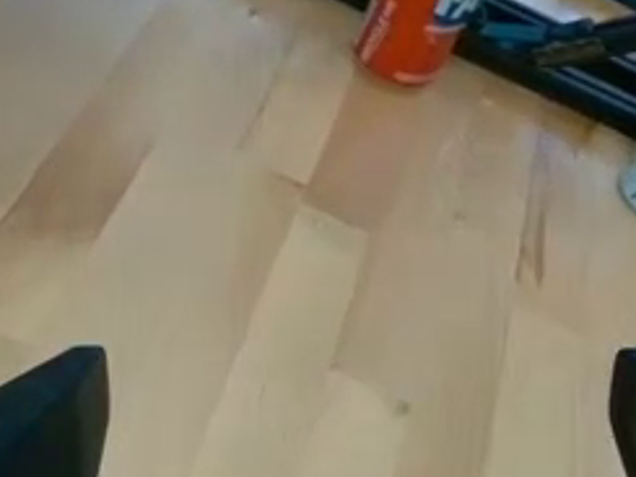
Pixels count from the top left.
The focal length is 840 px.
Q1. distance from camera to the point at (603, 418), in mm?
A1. about 487 mm

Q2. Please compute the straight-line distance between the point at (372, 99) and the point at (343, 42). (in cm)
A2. about 5.6 cm

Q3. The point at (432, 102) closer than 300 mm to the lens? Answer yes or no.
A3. no

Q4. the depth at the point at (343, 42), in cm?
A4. about 60.7 cm

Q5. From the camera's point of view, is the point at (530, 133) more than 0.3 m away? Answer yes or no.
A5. yes

